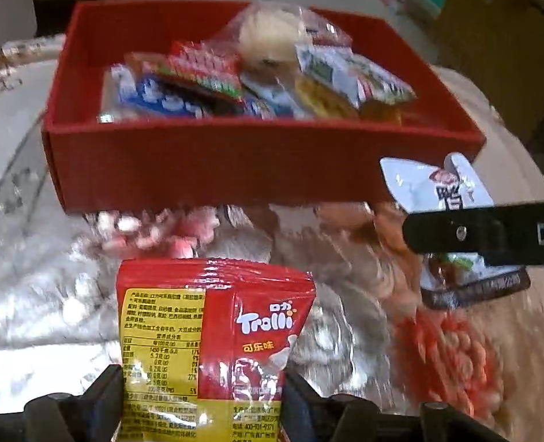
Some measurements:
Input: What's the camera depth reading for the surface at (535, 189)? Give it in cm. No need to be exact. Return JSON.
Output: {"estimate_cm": 38}
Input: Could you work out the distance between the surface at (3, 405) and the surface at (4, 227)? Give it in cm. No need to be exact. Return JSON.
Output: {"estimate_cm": 11}
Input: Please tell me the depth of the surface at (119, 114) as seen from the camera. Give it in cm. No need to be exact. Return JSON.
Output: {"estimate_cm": 24}
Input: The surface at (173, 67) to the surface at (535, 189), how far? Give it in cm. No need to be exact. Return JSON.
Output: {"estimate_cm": 36}
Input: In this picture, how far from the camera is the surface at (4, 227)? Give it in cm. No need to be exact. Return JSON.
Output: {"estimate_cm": 23}
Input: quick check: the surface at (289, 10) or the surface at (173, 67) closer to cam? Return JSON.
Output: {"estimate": "surface at (173, 67)"}
